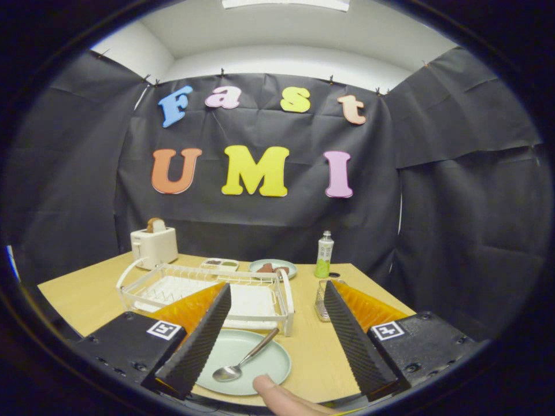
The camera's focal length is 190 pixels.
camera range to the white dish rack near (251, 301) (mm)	442
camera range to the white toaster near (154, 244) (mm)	564
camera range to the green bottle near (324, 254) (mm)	671
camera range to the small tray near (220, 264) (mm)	733
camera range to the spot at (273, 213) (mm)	952
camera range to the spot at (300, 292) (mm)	537
